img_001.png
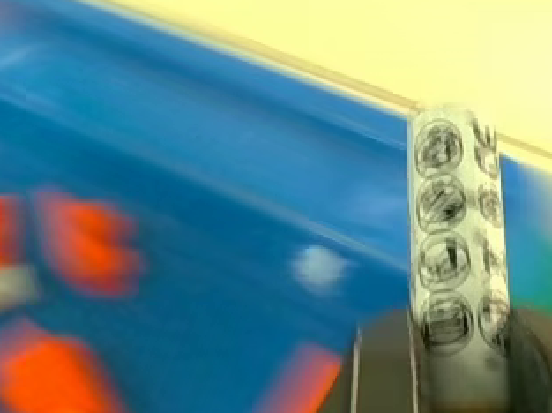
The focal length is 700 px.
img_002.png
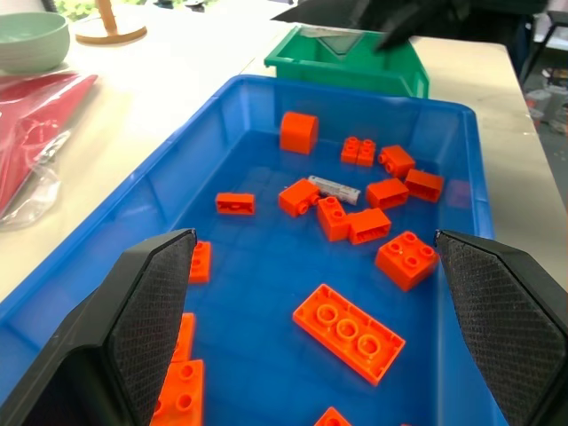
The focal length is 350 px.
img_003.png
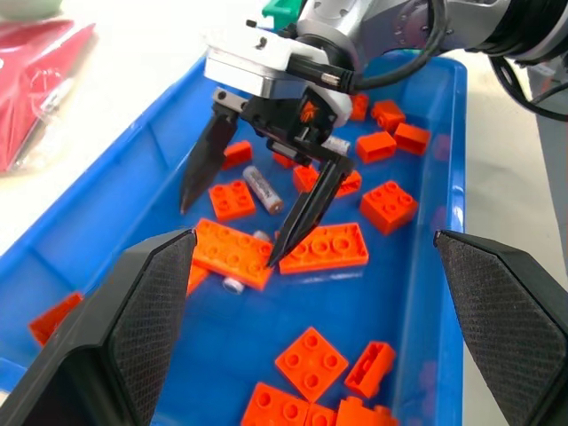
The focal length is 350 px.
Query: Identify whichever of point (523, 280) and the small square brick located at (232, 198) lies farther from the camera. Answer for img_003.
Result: The small square brick located at (232, 198).
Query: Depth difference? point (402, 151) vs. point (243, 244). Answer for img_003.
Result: ~8.4 centimetres.
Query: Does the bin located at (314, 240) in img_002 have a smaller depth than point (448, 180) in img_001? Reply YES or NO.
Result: NO.
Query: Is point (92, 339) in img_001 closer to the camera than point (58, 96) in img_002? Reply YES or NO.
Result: YES.
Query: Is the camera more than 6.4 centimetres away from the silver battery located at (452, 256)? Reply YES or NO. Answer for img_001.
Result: YES.
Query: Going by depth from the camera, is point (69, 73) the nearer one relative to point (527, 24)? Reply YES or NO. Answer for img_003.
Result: NO.
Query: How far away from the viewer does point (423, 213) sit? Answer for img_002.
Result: ~28.5 centimetres.
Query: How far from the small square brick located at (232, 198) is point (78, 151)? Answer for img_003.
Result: ~16.7 centimetres.
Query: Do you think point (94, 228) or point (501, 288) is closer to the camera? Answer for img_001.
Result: Point (501, 288).
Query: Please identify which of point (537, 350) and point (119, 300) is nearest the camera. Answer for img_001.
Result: Point (537, 350).
